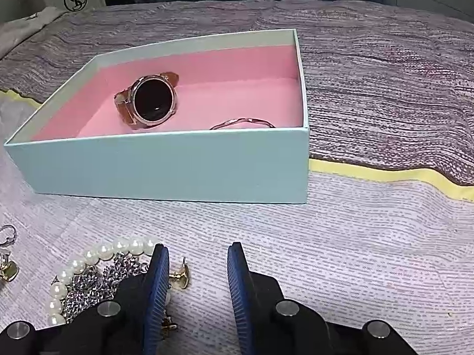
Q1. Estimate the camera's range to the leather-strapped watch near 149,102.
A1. The depth is 23.7 cm.

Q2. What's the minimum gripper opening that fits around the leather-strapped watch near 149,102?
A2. I'd put it at 4.9 cm.

